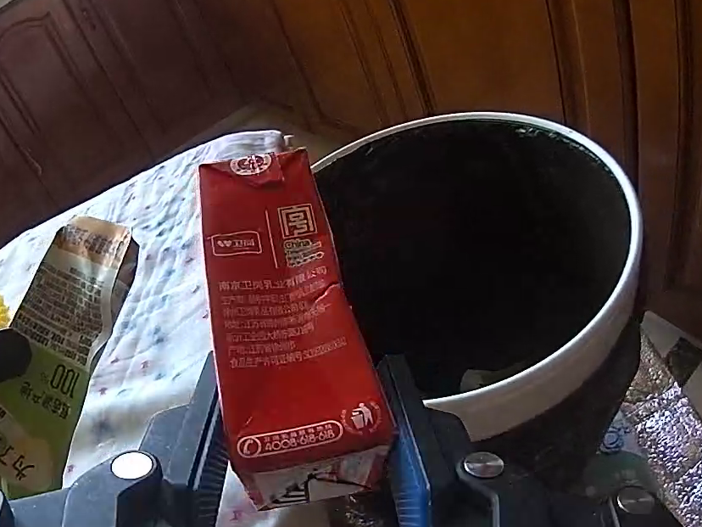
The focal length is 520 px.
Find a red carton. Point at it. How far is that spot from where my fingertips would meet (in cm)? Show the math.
Where the fingertips would meet: at (304, 374), depth ≈ 12.9 cm
Red carton: at (302, 406), depth ≈ 9.4 cm
Forward = object depth - fingertip depth = 9.4 - 12.9 = -3.5 cm
Right of the fingertips ≈ -0.1 cm
Down from the fingertips ≈ -0.4 cm
Distance = sqrt(forward^2 + right^2 + down^2) = sqrt((-3.5)^2 + (-0.1)^2 + (-0.4)^2) = 3.5 cm
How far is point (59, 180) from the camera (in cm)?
153.2
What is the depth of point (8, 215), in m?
1.50
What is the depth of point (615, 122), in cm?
49.5
